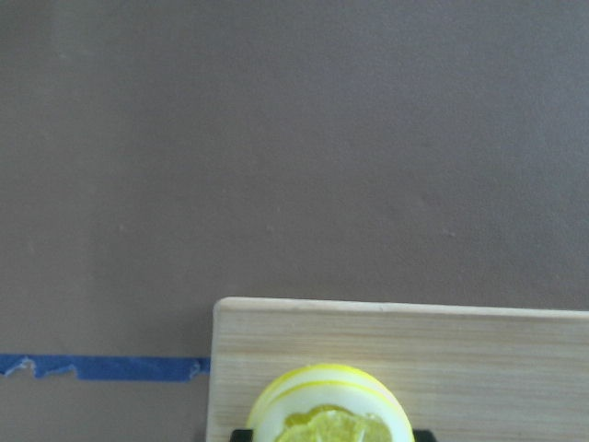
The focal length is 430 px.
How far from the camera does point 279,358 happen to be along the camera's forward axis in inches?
6.40

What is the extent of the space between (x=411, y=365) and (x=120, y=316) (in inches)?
4.90

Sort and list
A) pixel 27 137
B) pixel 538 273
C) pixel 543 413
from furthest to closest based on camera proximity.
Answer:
pixel 27 137 > pixel 538 273 > pixel 543 413

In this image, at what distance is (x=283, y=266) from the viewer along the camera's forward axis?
0.18 meters

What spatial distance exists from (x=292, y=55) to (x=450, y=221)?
0.336 ft

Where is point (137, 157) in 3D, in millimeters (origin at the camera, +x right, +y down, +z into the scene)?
(-72, -29, 195)

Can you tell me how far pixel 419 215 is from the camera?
0.18 metres

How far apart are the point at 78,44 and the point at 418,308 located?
0.642 ft

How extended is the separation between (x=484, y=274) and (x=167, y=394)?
5.64 inches

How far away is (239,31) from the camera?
0.649 ft

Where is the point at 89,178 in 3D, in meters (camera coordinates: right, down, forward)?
(-0.095, -0.019, 0.196)

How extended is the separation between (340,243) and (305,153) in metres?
0.04

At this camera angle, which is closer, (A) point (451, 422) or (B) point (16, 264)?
(A) point (451, 422)

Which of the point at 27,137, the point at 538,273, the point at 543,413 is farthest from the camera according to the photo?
the point at 27,137

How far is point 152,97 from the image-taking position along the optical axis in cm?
19.8

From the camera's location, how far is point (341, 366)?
154 mm

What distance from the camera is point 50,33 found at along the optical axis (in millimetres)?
205

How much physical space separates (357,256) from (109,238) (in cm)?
11.1

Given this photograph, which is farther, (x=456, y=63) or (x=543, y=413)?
(x=456, y=63)

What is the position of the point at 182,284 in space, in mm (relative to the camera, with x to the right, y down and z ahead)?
(-50, 28, 187)

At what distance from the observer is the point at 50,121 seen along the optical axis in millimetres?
200

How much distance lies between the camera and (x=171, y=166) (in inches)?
7.61

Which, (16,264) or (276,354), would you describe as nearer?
(276,354)
